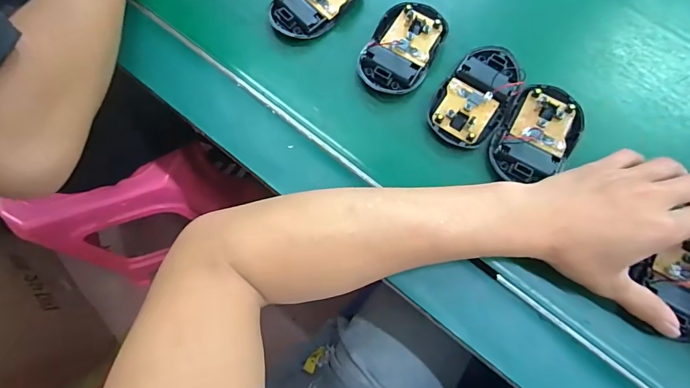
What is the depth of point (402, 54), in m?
0.368
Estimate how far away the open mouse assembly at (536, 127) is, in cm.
34.7
